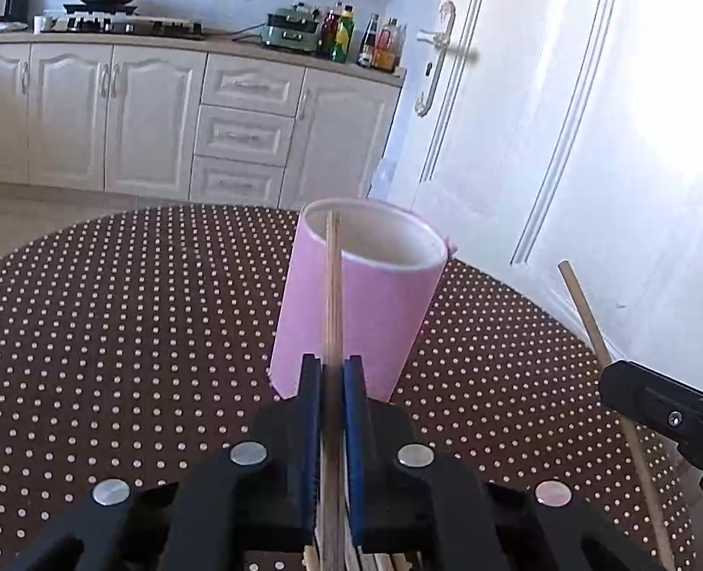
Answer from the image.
**Which has the larger distance to the camera, the white door at (652, 117) or the wooden chopstick at (331, 288)?**
the white door

**How far off is the oval table at (99, 360) from whoever took this picture (cm)?**
approximately 23.6cm

**Looking at this photo, what's the depth of the pink holder cup at (358, 310) (cm)?**
approximately 21.2cm

**Need to know the nearer one: the spot at (487, 196) or the spot at (313, 15).**
the spot at (487, 196)

**For this image, determine the depth of the spot at (37, 144). Report lengths in cm.**
approximately 152.0cm

**Is distance camera to the spot at (172, 28) smaller than 120cm?**
no

**Give the depth of the spot at (604, 419) relative to the camera. Report lengths in cm.**
approximately 30.2cm

**the spot at (520, 377) further from lens than the spot at (368, 516)**
yes

